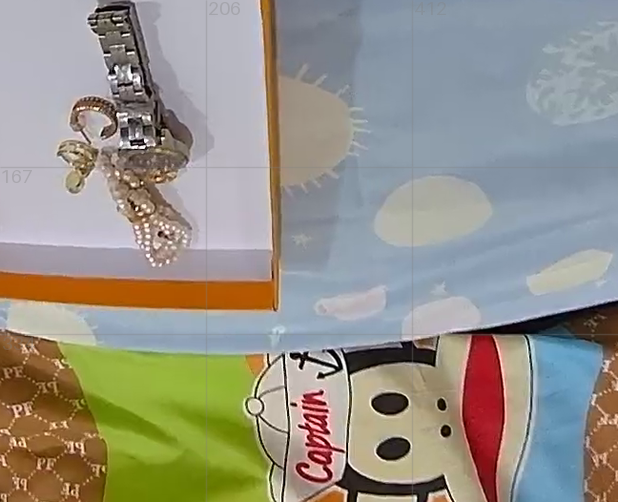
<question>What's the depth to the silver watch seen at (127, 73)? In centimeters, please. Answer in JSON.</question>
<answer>{"value_cm": 16.7}</answer>
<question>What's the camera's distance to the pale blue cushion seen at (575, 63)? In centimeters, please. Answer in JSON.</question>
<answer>{"value_cm": 17.8}</answer>
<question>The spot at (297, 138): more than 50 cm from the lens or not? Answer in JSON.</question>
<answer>{"value": false}</answer>
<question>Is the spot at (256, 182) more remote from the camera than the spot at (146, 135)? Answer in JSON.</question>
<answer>{"value": true}</answer>
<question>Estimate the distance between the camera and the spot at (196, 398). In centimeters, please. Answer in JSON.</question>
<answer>{"value_cm": 45.1}</answer>
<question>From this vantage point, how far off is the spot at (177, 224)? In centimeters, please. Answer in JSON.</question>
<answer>{"value_cm": 24.4}</answer>
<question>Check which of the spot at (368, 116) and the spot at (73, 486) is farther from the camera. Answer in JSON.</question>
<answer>{"value": "spot at (73, 486)"}</answer>
